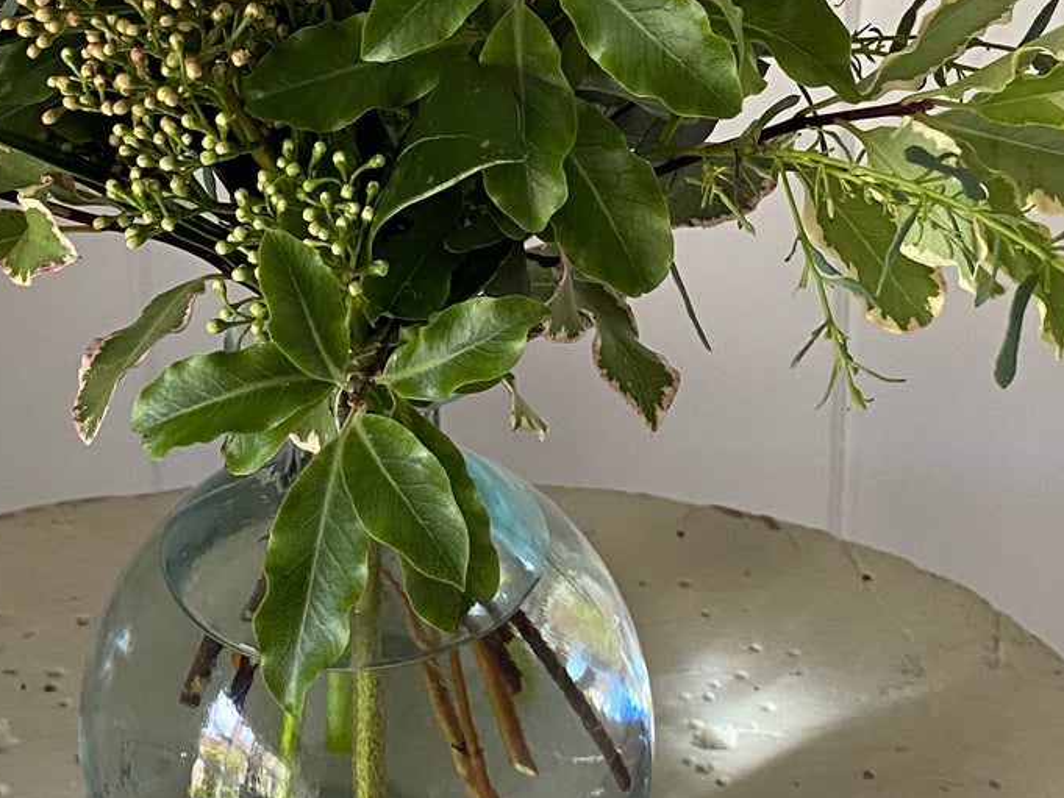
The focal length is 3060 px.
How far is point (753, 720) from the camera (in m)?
0.691
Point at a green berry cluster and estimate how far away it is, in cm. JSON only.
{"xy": [150, 13], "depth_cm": 53.2}
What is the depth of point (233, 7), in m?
0.540
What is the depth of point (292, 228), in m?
0.550
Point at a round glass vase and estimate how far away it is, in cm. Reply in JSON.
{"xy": [371, 759], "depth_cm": 58.5}
